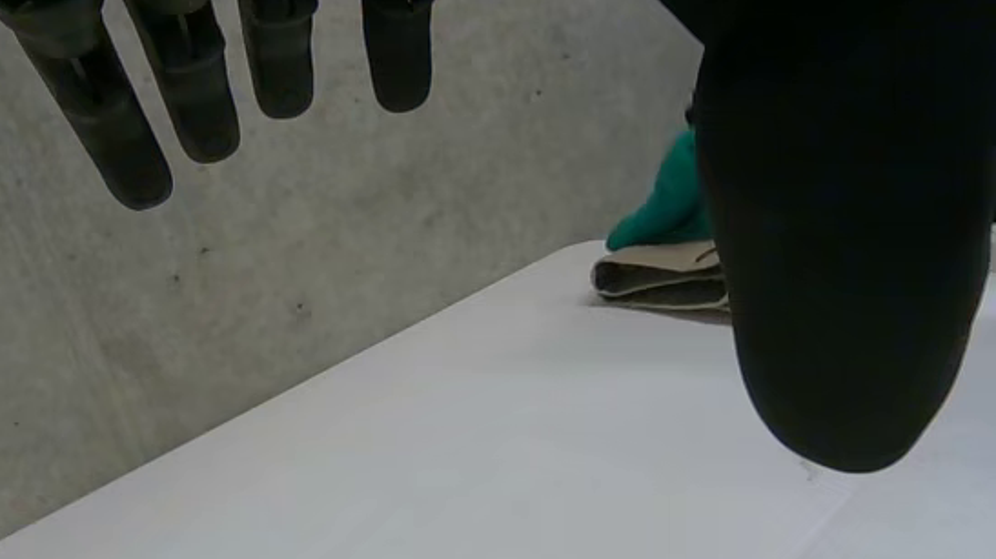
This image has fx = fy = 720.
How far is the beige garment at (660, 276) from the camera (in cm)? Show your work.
Physical size ≈ 6.0 cm
Opposite edges: (660, 246), (660, 310)
Size in the image = 310 - 246 = 64 px
Distance = focal length · physical size / size in the image = 720 · 6.0 / 64 = 67.5 cm
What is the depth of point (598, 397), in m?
0.532
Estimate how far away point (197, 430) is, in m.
0.715
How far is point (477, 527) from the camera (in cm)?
42.3
